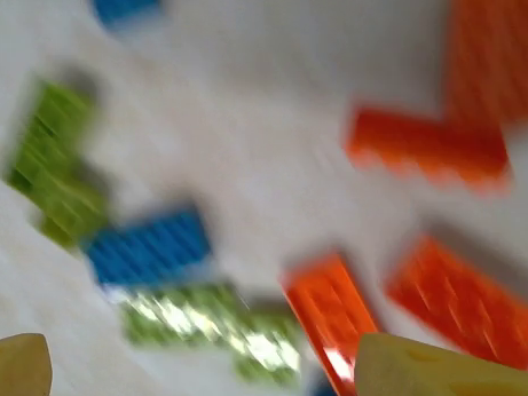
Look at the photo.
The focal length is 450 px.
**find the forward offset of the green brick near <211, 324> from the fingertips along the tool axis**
I'd say 11.0 cm.

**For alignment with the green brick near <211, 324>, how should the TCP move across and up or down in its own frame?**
Shift 0.6 cm to the right and 9.4 cm down.

